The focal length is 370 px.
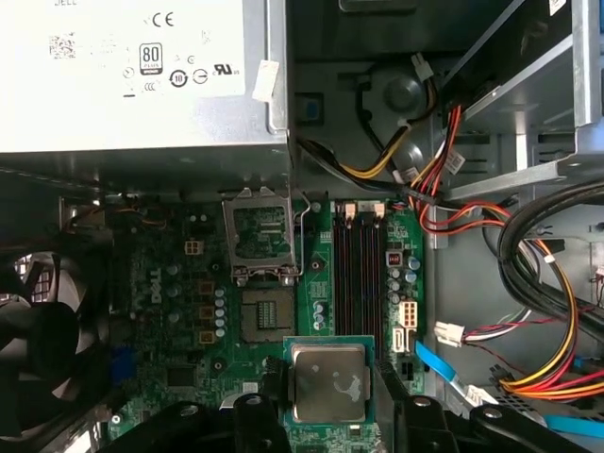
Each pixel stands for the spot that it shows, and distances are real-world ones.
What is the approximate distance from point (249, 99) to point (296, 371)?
0.353ft

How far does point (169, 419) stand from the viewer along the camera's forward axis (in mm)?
99

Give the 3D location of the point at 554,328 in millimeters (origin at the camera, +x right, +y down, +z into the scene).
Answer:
(198, 77, 290)

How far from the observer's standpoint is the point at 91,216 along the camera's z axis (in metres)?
0.253

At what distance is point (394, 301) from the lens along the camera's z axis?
0.267 meters

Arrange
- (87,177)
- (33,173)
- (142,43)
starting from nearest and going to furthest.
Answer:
1. (142,43)
2. (33,173)
3. (87,177)

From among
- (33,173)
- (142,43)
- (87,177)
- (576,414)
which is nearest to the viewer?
(142,43)

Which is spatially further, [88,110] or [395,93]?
[395,93]

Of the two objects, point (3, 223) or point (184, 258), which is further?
point (184, 258)

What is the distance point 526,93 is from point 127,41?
0.633ft

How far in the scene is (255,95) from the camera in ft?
0.455

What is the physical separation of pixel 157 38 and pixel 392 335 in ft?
0.780

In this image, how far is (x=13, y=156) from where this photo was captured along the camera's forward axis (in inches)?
5.80

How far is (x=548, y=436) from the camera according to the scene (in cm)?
9.3

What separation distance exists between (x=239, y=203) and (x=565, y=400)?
24.2cm

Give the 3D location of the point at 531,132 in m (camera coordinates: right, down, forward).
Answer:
(0.172, -0.074, 0.277)

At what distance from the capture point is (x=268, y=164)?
17.8cm

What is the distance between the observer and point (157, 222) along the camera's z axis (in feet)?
0.915

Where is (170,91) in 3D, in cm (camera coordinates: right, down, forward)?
(-4.9, -5.3, 13.9)

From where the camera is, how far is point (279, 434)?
9.0cm

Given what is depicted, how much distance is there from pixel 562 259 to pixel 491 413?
24.4cm

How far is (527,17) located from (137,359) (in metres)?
0.320

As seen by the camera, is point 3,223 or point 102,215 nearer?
point 3,223
